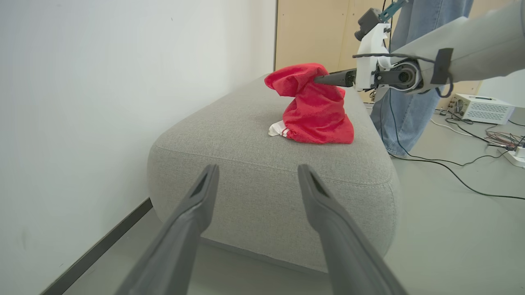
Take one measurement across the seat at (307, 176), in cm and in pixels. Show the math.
Real size ~ 54.8 cm
Edges: (150, 149), (399, 193)
Apparent size = sqrt((399 - 150)**2 + (193 - 149)**2) = 253 px
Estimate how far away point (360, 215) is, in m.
0.36
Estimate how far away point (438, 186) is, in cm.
89.3
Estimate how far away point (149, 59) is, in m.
0.63
